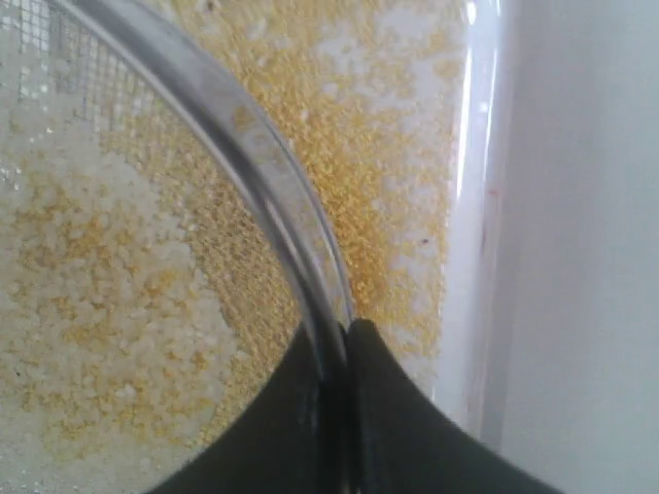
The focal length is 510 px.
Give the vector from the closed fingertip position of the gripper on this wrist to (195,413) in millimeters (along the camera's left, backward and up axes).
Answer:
(40, -28, -21)

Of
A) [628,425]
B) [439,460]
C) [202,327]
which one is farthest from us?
[628,425]

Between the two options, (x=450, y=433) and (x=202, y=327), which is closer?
(x=450, y=433)

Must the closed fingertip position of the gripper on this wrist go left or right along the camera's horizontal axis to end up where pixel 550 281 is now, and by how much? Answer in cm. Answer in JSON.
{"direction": "right", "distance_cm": 7.1}

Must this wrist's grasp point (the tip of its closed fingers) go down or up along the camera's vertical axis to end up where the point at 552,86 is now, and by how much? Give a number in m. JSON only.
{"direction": "up", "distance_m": 0.076}

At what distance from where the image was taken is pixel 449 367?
177 millimetres

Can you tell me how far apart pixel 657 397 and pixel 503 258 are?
0.065m

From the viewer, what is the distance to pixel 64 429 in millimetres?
151

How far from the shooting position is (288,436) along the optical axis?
72 millimetres

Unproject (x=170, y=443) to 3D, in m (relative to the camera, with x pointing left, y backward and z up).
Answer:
(0.046, -0.149, -0.063)

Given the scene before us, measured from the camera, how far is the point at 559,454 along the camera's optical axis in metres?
0.178

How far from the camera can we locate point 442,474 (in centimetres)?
6.1

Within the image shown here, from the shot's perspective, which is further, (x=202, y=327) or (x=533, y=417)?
(x=533, y=417)

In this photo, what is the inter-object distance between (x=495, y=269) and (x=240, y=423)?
0.119 m

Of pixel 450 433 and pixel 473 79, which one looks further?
pixel 473 79

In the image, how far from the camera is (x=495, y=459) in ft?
0.214

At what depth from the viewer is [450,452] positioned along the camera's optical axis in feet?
0.219

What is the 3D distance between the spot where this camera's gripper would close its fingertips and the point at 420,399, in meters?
0.040

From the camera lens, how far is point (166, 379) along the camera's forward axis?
14.9cm

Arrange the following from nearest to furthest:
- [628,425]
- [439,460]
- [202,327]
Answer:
[439,460]
[202,327]
[628,425]

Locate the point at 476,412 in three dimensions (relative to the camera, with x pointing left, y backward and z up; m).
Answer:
(-0.053, -0.183, -0.067)

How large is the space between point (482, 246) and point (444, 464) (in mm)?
116

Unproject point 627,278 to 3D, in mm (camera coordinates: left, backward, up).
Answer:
(-94, -161, -16)

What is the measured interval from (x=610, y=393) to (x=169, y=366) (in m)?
0.141

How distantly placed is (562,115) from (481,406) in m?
0.103

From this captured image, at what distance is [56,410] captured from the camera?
0.151m

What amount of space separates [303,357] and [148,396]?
0.074 meters
